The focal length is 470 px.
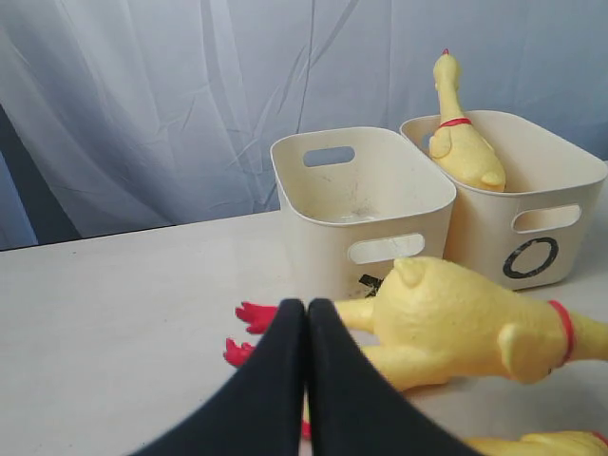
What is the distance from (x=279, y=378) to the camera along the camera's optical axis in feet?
0.259

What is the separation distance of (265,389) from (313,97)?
779 mm

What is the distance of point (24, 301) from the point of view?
0.589 m

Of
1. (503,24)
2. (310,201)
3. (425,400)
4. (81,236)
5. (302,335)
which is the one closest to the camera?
(302,335)

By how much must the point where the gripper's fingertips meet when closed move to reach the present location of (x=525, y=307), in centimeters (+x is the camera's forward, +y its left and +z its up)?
(16.4, -13.3, -2.9)

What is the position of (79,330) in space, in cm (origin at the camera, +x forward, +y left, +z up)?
(54.1, 25.6, -14.2)

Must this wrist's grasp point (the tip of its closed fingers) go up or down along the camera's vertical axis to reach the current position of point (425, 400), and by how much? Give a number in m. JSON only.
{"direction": "down", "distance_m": 0.148}

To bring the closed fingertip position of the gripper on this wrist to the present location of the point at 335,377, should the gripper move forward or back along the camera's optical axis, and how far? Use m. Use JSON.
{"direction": "back", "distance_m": 0.040}

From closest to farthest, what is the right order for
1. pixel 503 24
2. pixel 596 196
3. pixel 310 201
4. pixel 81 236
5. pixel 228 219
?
pixel 596 196 < pixel 310 201 < pixel 228 219 < pixel 503 24 < pixel 81 236

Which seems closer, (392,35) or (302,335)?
(302,335)

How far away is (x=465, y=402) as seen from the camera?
1.422ft

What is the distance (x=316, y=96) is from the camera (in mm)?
823

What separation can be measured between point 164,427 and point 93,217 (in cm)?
66.5

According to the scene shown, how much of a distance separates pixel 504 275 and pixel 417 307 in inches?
11.58

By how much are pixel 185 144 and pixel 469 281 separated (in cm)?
65.9

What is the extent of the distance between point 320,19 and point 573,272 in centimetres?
51.9

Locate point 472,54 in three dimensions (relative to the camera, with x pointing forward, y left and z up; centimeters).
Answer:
(82.6, -29.8, 26.6)

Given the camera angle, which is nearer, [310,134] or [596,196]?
[596,196]

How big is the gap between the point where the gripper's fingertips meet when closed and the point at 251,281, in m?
0.488

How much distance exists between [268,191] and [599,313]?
0.573 metres

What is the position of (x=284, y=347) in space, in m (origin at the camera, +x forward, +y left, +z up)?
(0.090, 0.003, -0.027)

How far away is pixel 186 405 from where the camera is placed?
1.463ft

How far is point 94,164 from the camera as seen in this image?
0.903 m

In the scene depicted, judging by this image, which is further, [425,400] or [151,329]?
[151,329]

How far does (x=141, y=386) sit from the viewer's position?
46.8 centimetres

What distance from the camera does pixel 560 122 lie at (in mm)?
926

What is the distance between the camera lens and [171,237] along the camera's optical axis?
2.288 ft
